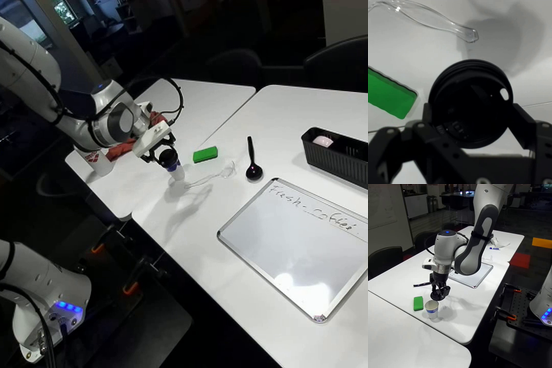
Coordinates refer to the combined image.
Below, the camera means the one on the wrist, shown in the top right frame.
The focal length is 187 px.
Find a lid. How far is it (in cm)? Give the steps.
Position in the image: (472, 104)
Edges: (440, 74), (505, 129)
Apparent span = √((505 - 440)² + (129 - 74)²) = 85 px
Actual span ≈ 7.7 cm
Depth = focal length · actual span / apparent span = 187 · 7.7 / 85 = 16.9 cm
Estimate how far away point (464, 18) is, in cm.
26.5
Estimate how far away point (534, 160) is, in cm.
8.4
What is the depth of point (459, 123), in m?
0.169
